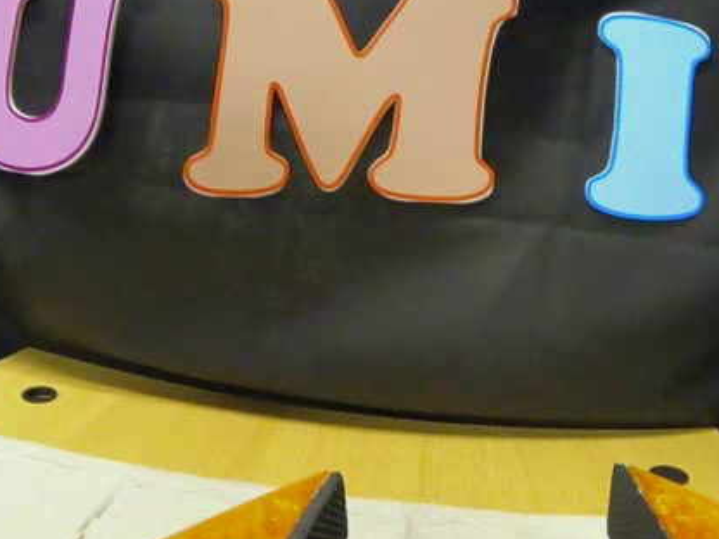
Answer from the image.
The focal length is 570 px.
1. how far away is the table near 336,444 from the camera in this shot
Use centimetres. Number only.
64.0
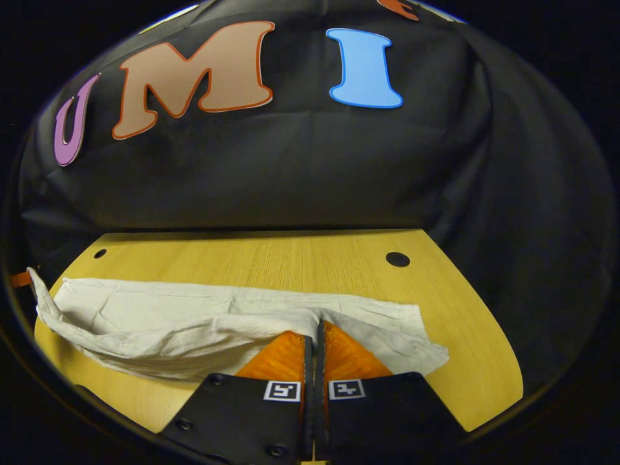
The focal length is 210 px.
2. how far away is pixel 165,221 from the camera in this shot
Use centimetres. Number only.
42.1
